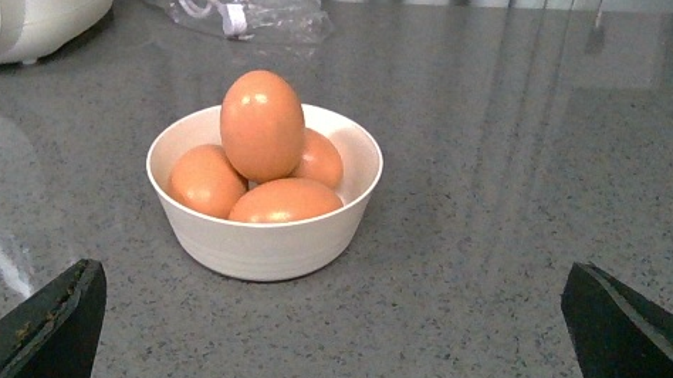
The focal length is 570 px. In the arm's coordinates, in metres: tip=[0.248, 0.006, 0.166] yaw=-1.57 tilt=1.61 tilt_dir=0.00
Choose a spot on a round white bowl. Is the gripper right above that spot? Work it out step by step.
Round white bowl: pixel (266, 232)
Where the gripper would land: below the image
Gap right in the image ~ -0.016 m
Gap up in the image ~ 0.119 m
Image right, in the arm's axes = (cos(yaw), sin(yaw)) = (cos(-1.57), sin(-1.57)) = (0.001, -1.000)
Image up, in the arm's axes = (-sin(yaw), cos(yaw)) = (1.000, 0.001)
Move = gap right * image right + gap up * image up = -0.016 * (0.001, -1.000) + 0.119 * (1.000, 0.001) = (0.119, 0.016) m
Target = tip + move = (0.248, 0.006) + (0.119, 0.016) = (0.367, 0.022) m
Distance to move = sqrt(0.119**2 + 0.016**2) = 0.120 m
Lined up (within 0.02 m)? 0.120 >= 0.02, so no
